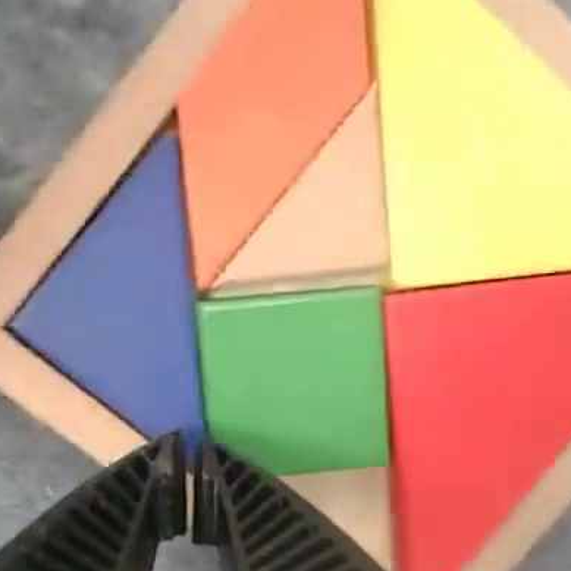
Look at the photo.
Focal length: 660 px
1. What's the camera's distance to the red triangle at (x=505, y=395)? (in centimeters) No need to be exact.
13 cm from the camera.
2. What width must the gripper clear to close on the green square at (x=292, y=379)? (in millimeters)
Close to 34 mm.
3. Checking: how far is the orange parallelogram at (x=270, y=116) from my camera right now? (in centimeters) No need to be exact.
It's 12 cm away.
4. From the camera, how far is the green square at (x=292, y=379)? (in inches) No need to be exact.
Looks like 5 in.
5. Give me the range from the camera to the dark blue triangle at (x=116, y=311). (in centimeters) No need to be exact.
Its depth is about 12 cm.
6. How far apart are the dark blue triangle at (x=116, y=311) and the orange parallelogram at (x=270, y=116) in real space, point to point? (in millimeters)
About 46 mm, straight-line.
